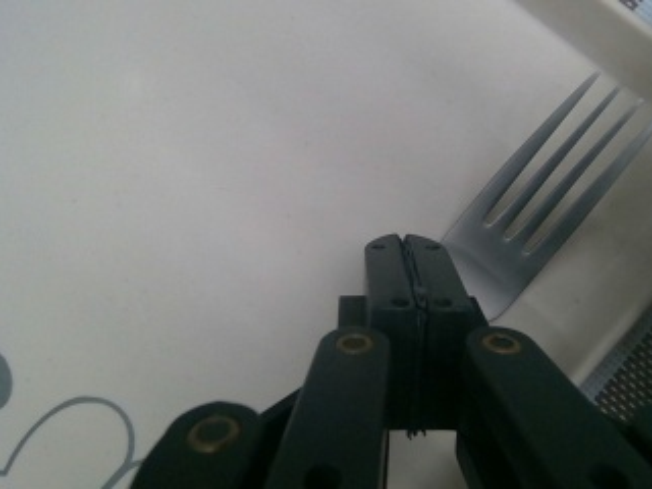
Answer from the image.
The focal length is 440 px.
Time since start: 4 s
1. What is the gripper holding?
Nothing visible; its jaws are closed.
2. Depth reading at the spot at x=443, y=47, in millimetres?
122
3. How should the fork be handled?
Grip it by the handle or neck, keeping clear of the pointed tines.
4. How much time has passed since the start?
4 seconds
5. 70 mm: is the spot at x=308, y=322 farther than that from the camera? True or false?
true
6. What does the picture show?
A dark gripper with closed jaws is over a pale surface with a grey curved design, with a metal fork beside it.
